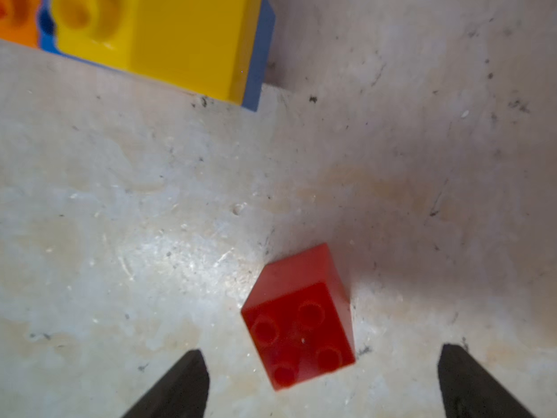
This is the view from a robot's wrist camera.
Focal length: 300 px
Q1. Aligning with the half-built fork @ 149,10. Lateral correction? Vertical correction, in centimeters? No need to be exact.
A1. Left 4 cm, up 9 cm

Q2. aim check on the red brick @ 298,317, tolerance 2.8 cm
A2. Yep

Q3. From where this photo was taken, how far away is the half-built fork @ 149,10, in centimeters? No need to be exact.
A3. 6 cm

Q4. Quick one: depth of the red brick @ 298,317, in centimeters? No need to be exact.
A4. 10 cm

